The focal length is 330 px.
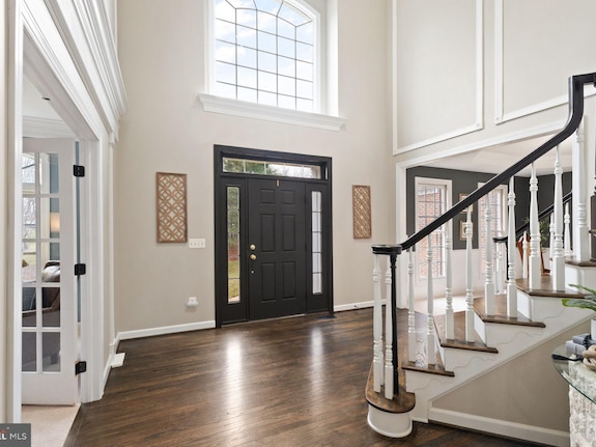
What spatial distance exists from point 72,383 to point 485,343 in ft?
9.52

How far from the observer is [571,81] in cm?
210

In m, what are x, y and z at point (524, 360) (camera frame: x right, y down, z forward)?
(1.39, 0.84, 2.04)

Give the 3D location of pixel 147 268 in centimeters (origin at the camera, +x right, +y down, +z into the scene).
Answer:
(-181, 54, 388)

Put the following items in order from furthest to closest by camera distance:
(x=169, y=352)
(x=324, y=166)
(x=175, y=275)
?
1. (x=324, y=166)
2. (x=175, y=275)
3. (x=169, y=352)

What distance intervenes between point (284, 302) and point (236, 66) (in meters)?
3.44

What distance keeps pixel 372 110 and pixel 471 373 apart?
4339 millimetres

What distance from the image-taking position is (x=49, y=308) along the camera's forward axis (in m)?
2.40

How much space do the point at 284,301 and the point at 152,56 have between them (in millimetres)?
3595

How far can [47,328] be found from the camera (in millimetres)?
2342

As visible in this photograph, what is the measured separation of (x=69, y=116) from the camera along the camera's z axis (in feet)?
6.68

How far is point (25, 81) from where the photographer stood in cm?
297

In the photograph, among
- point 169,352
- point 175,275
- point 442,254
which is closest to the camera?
point 169,352

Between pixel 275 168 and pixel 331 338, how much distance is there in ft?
8.00

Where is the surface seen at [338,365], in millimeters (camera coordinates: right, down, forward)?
(376, 1331, 3061)

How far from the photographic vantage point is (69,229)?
2340 millimetres

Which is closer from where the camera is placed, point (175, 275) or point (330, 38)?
point (175, 275)

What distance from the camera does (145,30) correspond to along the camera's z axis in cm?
389

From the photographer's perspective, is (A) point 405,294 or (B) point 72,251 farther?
(A) point 405,294

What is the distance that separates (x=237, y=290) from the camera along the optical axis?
14.4 feet

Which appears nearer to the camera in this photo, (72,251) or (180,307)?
(72,251)

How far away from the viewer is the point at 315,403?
7.86ft

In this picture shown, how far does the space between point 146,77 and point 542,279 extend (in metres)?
4.51
